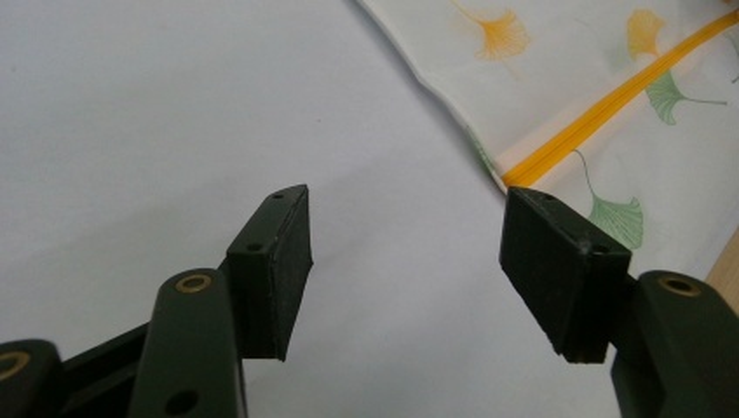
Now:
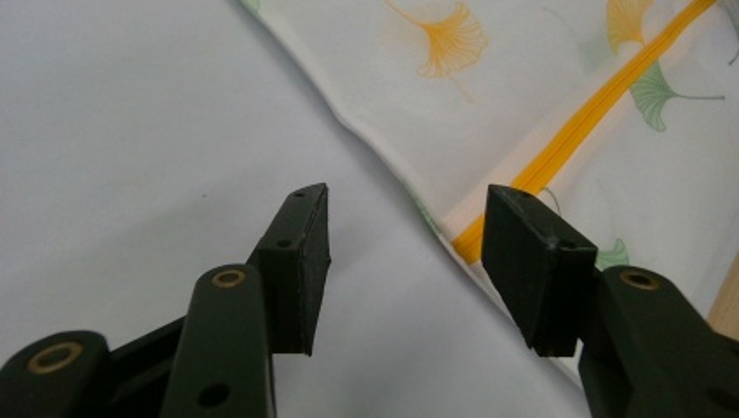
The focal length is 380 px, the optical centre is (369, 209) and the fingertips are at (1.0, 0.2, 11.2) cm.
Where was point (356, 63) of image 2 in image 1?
[429, 42]
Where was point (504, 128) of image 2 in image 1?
[543, 101]
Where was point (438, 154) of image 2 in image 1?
[492, 112]
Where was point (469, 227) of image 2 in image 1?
[517, 166]
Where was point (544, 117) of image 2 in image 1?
[575, 99]
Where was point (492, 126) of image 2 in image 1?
[534, 99]
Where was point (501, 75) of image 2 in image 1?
[541, 65]
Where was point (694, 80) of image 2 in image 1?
[701, 89]
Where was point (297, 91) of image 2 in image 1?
[385, 56]
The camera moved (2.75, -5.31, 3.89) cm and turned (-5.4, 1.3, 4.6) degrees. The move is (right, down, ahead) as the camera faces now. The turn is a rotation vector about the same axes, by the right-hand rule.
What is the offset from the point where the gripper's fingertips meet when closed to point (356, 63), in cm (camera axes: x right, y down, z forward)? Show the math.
Match in image 1: (429, 42)
Lens distortion: small
With the camera's turn undone = (429, 42) rotated by (5.4, -1.3, -4.6) degrees = (407, -6)
Shift in y = -6 − 63 = -69 px
Pixels from centre = -6 − 209 = -215 px
Depth = (focal length × move down − pixels from centre × move ahead) ÷ shift = (380 × (-5.31) − (-215) × 3.89) ÷ (-69) = (-2017.8 − (-836.35)) ÷ (-69) = -1181.45 ÷ (-69) = 17.1 cm
Right of the camera = (x − centre x) × depth ÷ focal length = (356 − 369) × 17.1 ÷ 380 = -0.6 cm
Down from the camera = (y − centre y) × depth ÷ focal length = (63 − 209) × 17.1 ÷ 380 = -6.6 cm
From the fingertips = (right, down, depth) − fingertips = (-0.6, -6.6, 17.1) − (1.0, 0.2, 11.2) = (-1.6, -6.8, 5.9) cm
Is that point where the fingertips would close? no
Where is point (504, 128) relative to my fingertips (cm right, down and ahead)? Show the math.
Match in image 1: (543, 101)
Lens distortion: small
With the camera's turn undone = (543, 101) rotated by (5.4, -1.3, -4.6) degrees = (527, 49)
Shift in y = 49 − 128 = -79 px
Pixels from centre = 49 − 209 = -160 px
Depth = (focal length × move down − pixels from centre × move ahead) ÷ shift = (380 × (-5.31) − (-160) × 3.89) ÷ (-79) = (-2017.8 − (-622.4)) ÷ (-79) = -1395.4 ÷ (-79) = 17.7 cm
Right of the camera = (x − centre x) × depth ÷ focal length = (504 − 369) × 17.7 ÷ 380 = 6.3 cm
Down from the camera = (y − centre y) × depth ÷ focal length = (128 − 209) × 17.7 ÷ 380 = -3.8 cm
From the fingertips = (right, down, depth) − fingertips = (6.3, -3.8, 17.7) − (1.0, 0.2, 11.2) = (5.3, -4.0, 6.5) cm
Is that point where the fingertips would close? no
